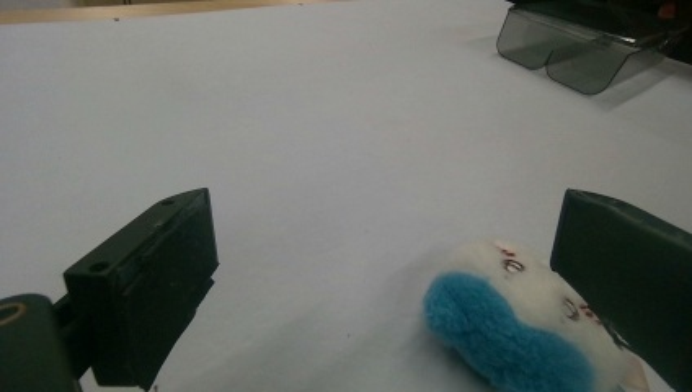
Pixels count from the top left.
Input: What distance is the point at column 536, row 302 from the camera at?
1: 3.0 cm
2: 7.2 cm
3: 4.6 cm
4: 11.2 cm
Output: 4
Input: Which is at a greater distance from the camera, the point at column 500, row 170 or the point at column 496, row 95?
1: the point at column 500, row 170
2: the point at column 496, row 95
Output: 2
Input: Which is closer to the camera if you compare the point at column 625, row 257 and the point at column 23, row 49?
1: the point at column 625, row 257
2: the point at column 23, row 49
Output: 1
Input: Range to the point at column 105, row 59?
1: 15.2 cm
2: 43.7 cm
3: 74.3 cm
4: 25.7 cm
Output: 4
Input: how far apart the point at column 105, row 59 and the point at column 278, row 348
1: 40.9 cm
2: 25.5 cm
3: 104.8 cm
4: 65.5 cm
Output: 2
Input: Based on this photo, what's the distance between the point at column 23, row 49 and the point at column 625, row 257?
1: 35.5 cm
2: 62.6 cm
Output: 1
Input: Tell me if the point at column 278, row 348 is nearer to the camera than 5 cm.
1: Yes
2: No
Output: 2
